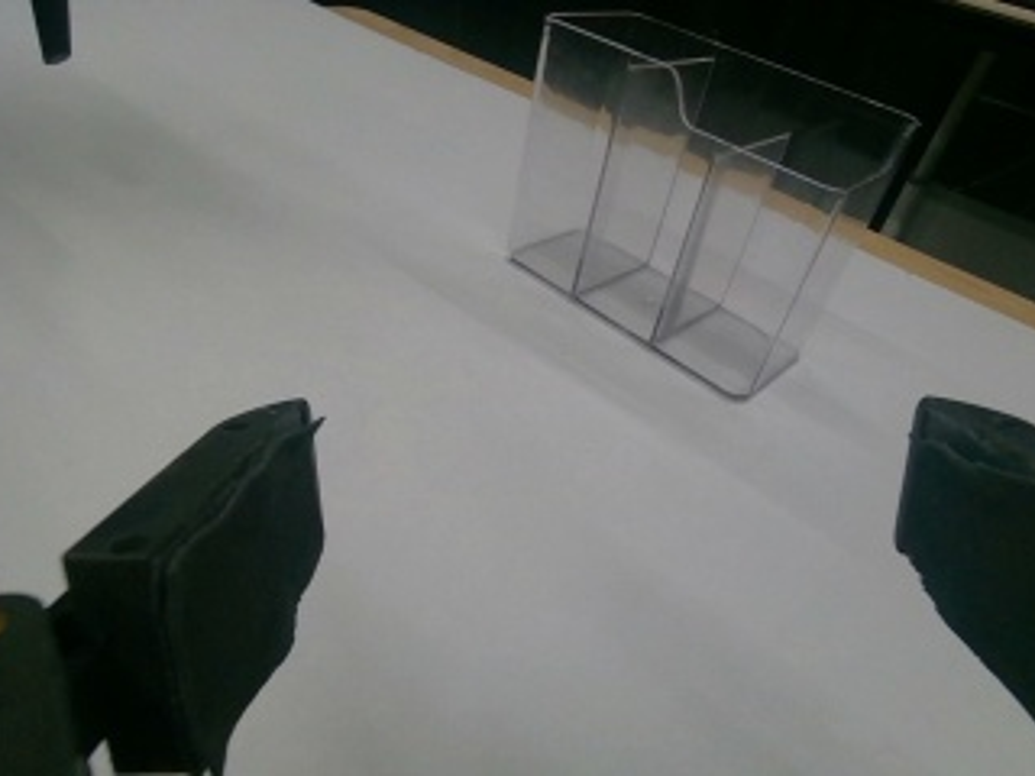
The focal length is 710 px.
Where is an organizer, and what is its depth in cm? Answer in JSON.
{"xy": [706, 176], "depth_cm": 23.2}
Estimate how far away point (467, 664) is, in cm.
16.5
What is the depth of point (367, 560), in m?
0.182
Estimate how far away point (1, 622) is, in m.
0.058
